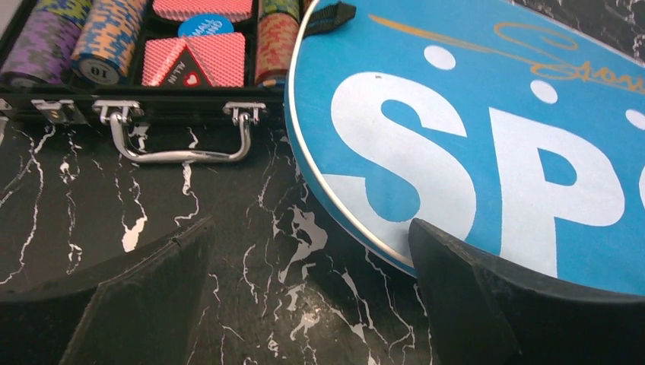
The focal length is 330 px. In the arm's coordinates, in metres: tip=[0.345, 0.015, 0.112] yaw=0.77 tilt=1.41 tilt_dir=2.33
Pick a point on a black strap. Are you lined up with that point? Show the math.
Black strap: at (328, 18)
Going straight down, the gripper lands at: (301, 278)
Gap right in the image ≈ 0.006 m
Gap up in the image ≈ 0.124 m
Image right, in the arm's axes = (cos(yaw), sin(yaw)) = (cos(0.77), sin(0.77)) = (0.718, 0.696)
Image up, in the arm's axes = (-sin(yaw), cos(yaw)) = (-0.696, 0.718)
Move = gap right × image right + gap up × image up = 0.006 × (0.718, 0.696) + 0.124 × (-0.696, 0.718) = (-0.082, 0.093) m
Target = tip + move = (0.345, 0.015) + (-0.082, 0.093) = (0.263, 0.108) m
Distance to move = √((-0.082)² + 0.093²) = 0.124 m
Lined up (within 0.02 m)? 0.124 ≥ 0.02, so no
